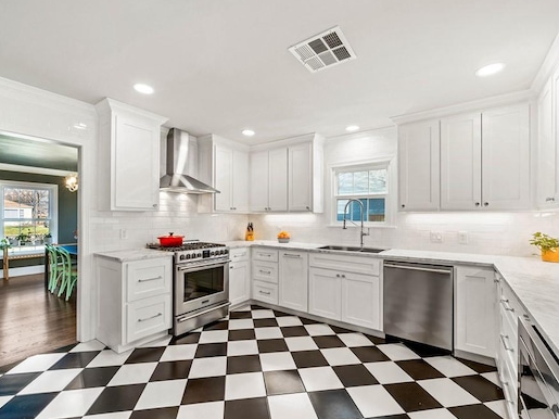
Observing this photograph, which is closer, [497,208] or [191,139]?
[497,208]

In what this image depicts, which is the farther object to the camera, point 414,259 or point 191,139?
point 191,139

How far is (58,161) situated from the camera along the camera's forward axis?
221 inches

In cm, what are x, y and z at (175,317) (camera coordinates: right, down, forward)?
(-111, 116, 289)

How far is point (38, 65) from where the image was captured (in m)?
2.09

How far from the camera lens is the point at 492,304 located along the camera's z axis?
2.33 m

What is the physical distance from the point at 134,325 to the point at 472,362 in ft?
10.3

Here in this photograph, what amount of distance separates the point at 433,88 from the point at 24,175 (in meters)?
7.97

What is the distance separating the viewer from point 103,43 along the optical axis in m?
1.83

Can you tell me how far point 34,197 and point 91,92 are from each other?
5596mm

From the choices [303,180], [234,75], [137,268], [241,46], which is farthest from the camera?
[303,180]

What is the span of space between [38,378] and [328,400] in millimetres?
2251

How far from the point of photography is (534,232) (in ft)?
8.84

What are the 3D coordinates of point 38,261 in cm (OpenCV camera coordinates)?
(-560, 121, 628)

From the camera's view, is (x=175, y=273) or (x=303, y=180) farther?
(x=303, y=180)

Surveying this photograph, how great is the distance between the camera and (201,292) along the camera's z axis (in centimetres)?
321

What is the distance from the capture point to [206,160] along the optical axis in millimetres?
3949

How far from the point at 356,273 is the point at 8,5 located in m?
3.34

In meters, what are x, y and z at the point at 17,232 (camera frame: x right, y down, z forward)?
(-5.89, 0.54, 6.10)

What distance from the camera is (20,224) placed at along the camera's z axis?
6.14 m

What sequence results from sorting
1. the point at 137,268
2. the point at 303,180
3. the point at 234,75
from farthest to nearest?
1. the point at 303,180
2. the point at 137,268
3. the point at 234,75

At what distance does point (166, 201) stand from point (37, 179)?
4.94 meters

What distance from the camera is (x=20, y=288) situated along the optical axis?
4.89 meters
